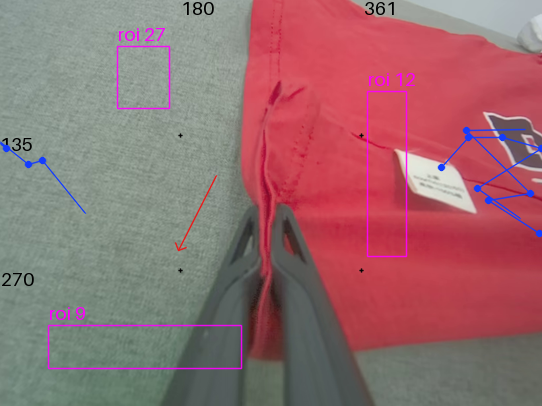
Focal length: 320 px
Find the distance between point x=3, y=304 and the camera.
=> ~3.7 in
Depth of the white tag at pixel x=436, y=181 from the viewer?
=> ~5.7 in
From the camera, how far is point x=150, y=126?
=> ~5.4 in
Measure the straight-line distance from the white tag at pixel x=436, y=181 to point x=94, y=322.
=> ~5.8 in
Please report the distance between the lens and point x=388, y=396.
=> ~4.1 in
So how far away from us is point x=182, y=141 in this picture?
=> ~5.4 in
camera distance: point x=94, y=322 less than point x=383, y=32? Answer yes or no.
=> yes
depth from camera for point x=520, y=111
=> ~8.3 in
